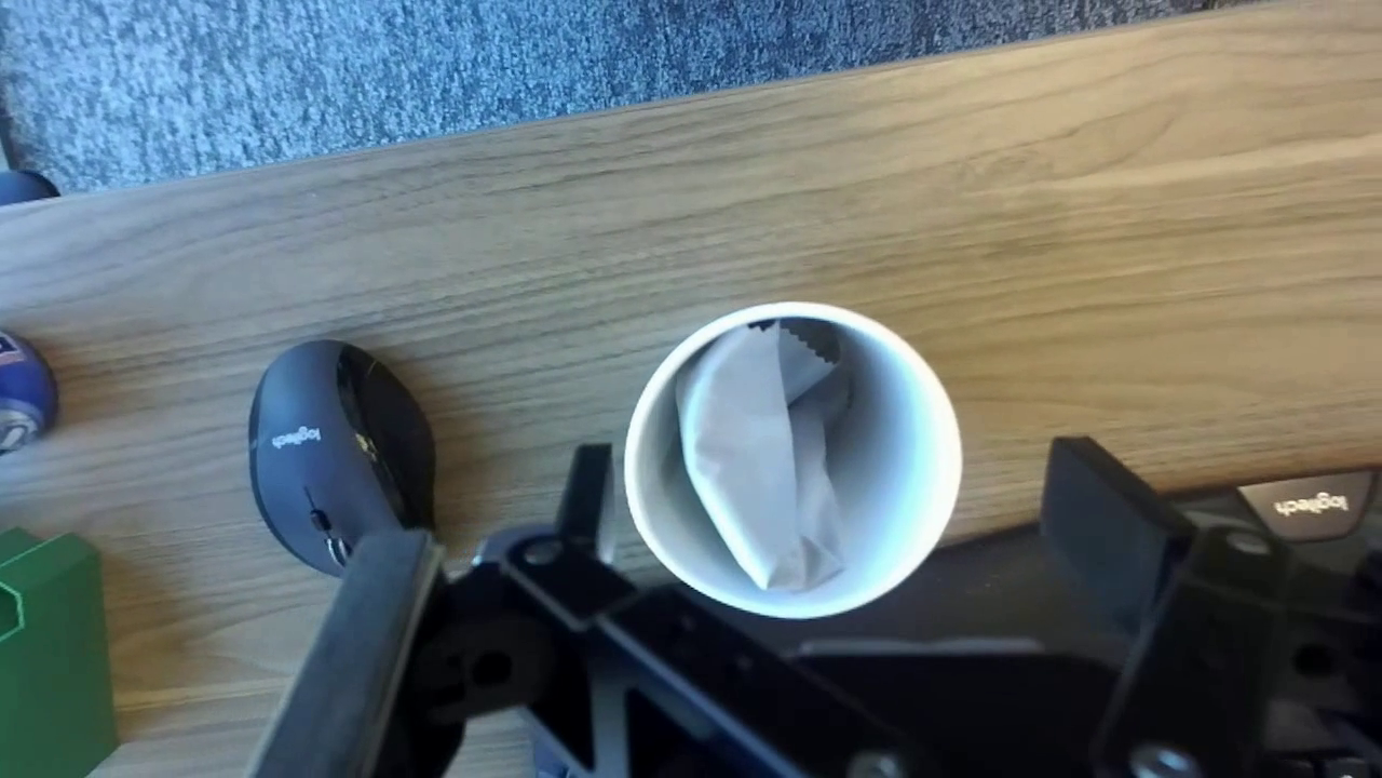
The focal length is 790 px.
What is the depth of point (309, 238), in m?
0.32
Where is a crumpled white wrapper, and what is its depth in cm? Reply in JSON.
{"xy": [744, 453], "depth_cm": 22.5}
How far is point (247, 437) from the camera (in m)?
0.31
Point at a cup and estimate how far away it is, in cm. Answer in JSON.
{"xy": [907, 466], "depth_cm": 23.5}
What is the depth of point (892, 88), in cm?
28.9
